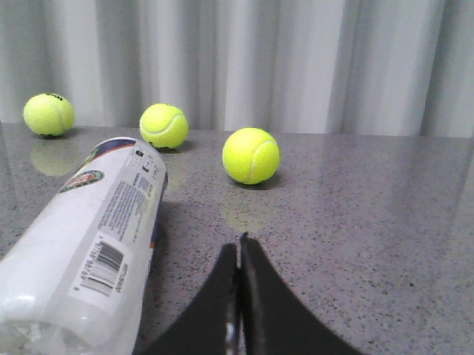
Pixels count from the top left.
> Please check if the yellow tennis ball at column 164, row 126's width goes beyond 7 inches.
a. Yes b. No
b. No
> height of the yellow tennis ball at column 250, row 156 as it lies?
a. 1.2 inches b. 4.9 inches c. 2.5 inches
c. 2.5 inches
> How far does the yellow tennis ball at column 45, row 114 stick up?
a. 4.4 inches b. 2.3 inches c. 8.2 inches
b. 2.3 inches
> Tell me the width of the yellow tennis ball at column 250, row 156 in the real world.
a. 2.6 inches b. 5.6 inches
a. 2.6 inches
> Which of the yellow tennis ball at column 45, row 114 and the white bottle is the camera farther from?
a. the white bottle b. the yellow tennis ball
b. the yellow tennis ball
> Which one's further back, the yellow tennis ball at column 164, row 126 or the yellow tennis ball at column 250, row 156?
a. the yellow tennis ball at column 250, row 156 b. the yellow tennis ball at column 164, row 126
b. the yellow tennis ball at column 164, row 126
